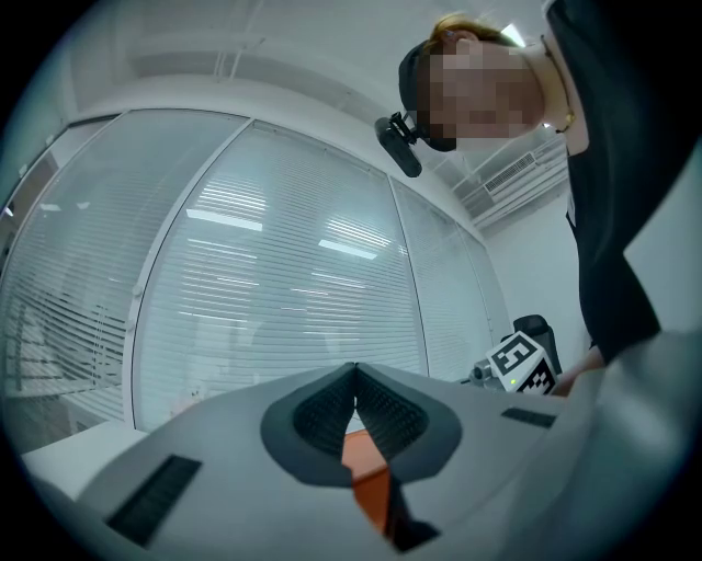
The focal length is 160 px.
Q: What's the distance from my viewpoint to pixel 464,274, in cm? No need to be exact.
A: 127 centimeters.
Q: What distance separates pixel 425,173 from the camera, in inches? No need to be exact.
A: 71 inches.
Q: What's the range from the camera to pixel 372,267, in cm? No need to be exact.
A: 74 centimeters.
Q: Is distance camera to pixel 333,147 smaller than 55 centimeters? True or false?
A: False.
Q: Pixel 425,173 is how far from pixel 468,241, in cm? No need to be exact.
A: 103 centimeters.
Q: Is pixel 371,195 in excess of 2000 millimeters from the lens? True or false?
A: False.
